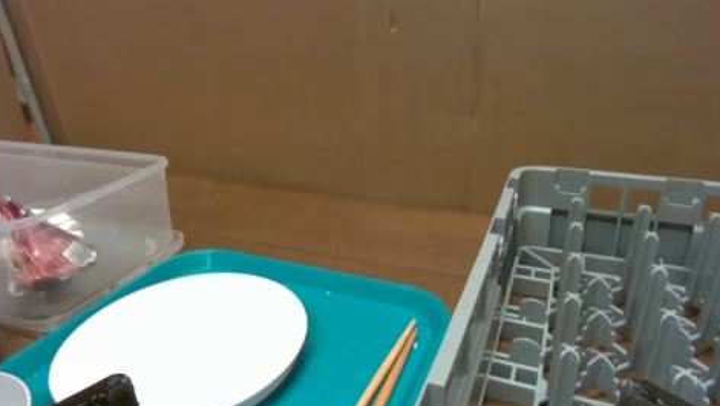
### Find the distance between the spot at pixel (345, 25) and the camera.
The camera is 61.9 cm from the spot at pixel (345, 25).

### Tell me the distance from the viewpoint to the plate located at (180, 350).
Somewhere near 39.5 cm.

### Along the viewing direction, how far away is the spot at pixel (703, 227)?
Roughly 39.8 cm.

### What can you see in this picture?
I see a teal tray holding a white plate and a pair of wooden sticks that look like chopsticks, with a clear plastic bin on the left, a grey dish rack on the right and a brown cardboard-like wall behind.

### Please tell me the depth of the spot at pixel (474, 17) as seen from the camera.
Roughly 55.1 cm from the viewpoint.

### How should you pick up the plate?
I should grip it firmly by the rim and keep it level so it doesn't slip or knock into anything.

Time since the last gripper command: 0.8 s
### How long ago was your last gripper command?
My last gripper command was 0.8 seconds ago.

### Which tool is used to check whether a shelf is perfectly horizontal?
A spirit level

